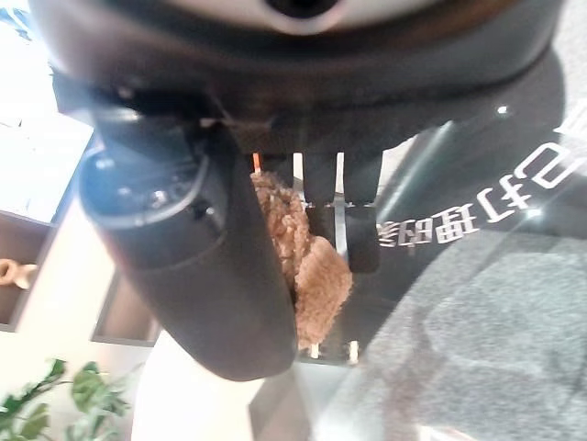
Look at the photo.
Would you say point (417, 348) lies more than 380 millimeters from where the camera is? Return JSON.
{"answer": false}
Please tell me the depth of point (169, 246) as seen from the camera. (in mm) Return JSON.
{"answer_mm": 56}
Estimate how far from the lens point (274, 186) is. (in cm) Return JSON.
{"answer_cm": 9.9}
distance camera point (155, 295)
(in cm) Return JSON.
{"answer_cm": 6.4}
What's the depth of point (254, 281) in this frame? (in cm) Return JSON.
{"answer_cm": 7.0}
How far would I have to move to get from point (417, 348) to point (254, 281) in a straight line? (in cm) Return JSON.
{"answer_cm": 17.4}
